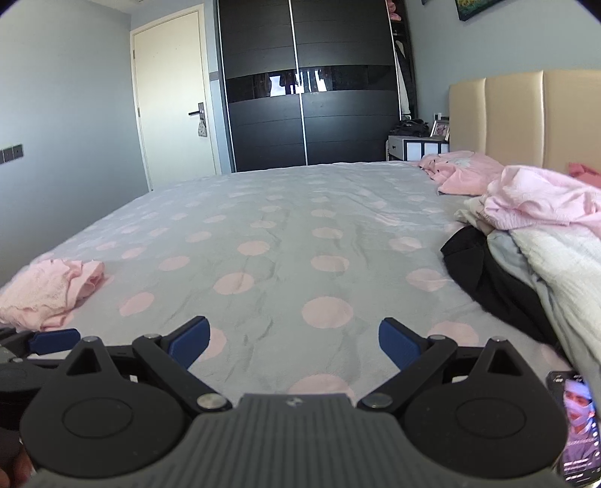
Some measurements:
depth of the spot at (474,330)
It's about 12.4 in away.

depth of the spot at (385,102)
It's about 87.9 in away.

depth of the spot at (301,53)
It's about 82.6 in away.

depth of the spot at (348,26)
It's about 76.1 in away.

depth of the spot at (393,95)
It's about 86.5 in away.

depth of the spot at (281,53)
It's about 83.0 in away.

